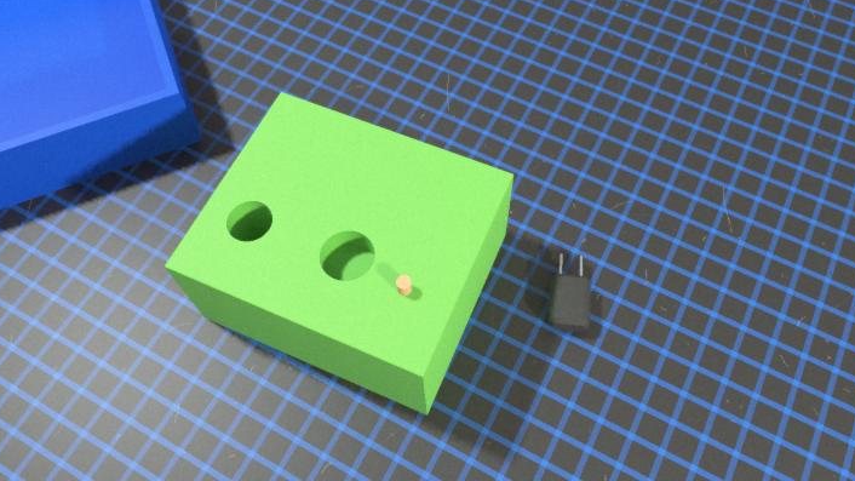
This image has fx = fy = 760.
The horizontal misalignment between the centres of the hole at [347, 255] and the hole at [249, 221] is 6 cm.
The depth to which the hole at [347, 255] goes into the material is 2 cm.
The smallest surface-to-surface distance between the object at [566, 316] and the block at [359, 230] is 4 cm.
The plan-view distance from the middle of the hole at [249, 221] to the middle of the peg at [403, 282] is 10 cm.
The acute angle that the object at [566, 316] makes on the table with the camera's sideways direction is 83 deg.
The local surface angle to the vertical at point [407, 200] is 90 deg.
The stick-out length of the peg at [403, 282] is 1 cm.
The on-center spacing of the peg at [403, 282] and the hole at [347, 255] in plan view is 4 cm.
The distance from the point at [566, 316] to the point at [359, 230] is 14 cm.
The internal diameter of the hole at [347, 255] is 3 cm.
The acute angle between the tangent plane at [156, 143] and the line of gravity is 0 deg.
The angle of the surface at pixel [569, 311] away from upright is 89 deg.
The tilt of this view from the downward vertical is 26 deg.
